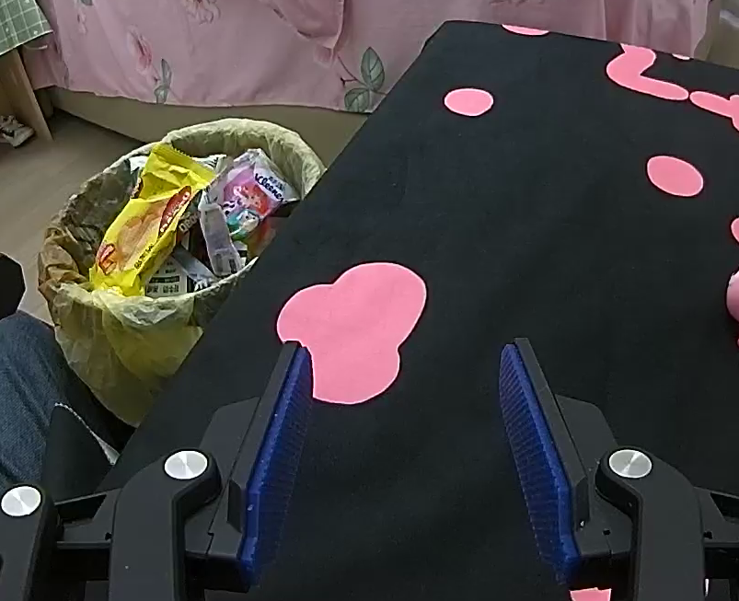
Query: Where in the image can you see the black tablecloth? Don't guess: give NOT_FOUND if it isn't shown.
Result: [588, 242]
